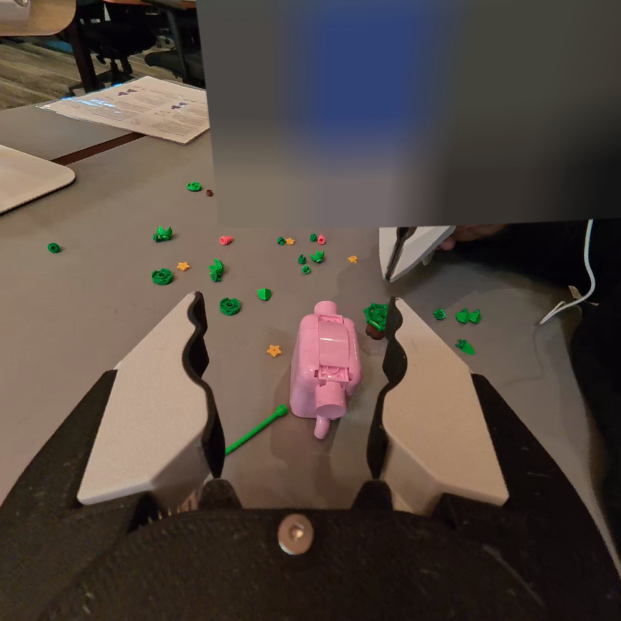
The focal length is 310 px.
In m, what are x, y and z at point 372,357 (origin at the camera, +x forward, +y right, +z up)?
(0.231, 0.047, -0.037)

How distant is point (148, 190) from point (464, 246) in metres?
0.365

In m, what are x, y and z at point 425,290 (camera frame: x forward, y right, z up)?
(0.302, 0.111, 0.018)

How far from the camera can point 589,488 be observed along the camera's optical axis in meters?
0.189

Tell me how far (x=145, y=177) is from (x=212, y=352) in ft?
0.884

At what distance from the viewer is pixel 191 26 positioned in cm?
193.9

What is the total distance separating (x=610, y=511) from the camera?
0.178 m

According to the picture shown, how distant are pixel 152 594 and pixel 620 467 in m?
0.268

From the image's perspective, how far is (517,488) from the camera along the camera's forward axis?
0.197 feet

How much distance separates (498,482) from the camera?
6.1cm

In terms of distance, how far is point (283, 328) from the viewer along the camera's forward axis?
236 mm

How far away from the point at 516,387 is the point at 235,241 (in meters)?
0.274

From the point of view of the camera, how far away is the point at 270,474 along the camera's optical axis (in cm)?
16.0

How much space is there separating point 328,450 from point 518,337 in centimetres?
21.1

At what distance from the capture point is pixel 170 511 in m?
0.061

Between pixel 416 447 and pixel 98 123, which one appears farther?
pixel 98 123

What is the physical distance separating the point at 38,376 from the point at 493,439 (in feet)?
0.748

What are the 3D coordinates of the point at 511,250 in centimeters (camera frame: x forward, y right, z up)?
(34.1, 21.7, 6.3)

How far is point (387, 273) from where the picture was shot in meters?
0.228
